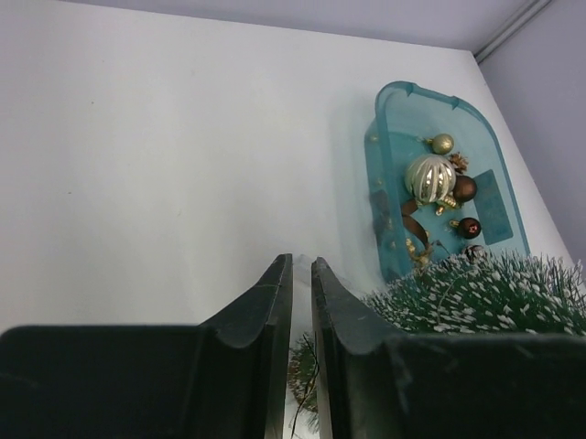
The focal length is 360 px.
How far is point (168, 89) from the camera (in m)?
0.48
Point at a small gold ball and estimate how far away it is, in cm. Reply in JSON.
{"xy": [442, 144], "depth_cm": 63.4}
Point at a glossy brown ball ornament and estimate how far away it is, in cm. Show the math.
Location: (464, 187)
Edges: (462, 203), (468, 177)
Size in pixels = √((468 - 462)² + (203 - 177)²) = 27 px
Real size ≈ 4.7 cm
Depth = focal length × real size / size in pixels = 360 × 4.7 / 27 = 62.7 cm
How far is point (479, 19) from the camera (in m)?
0.76
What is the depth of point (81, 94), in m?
0.43
